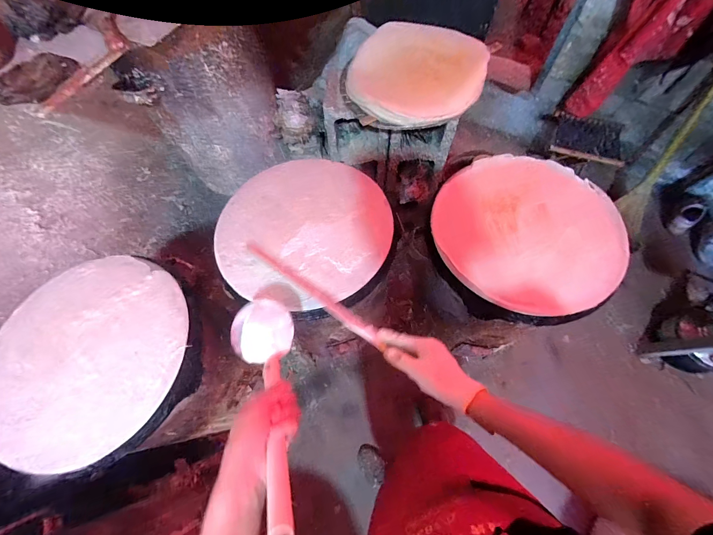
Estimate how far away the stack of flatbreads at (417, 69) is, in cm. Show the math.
Edges: (345, 75), (486, 75)
Real size ≈ 38.8 cm
Apparent size = 486 - 345 = 141 px
Focal length ≈ 310 px
Depth = focal length * real size / apparent size = 310 * 38.8 / 141 = 85.3 cm
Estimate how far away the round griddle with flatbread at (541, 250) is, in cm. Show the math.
Edges: (432, 239), (629, 239)
Real size ≈ 39.7 cm
Apparent size = 629 - 432 = 197 px
Depth = focal length * real size / apparent size = 310 * 39.7 / 197 = 62.5 cm
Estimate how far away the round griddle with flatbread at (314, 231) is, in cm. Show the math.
Edges: (215, 231), (394, 231)
Real size ≈ 37.6 cm
Apparent size = 394 - 215 = 179 px
Depth = focal length * real size / apparent size = 310 * 37.6 / 179 = 65.1 cm
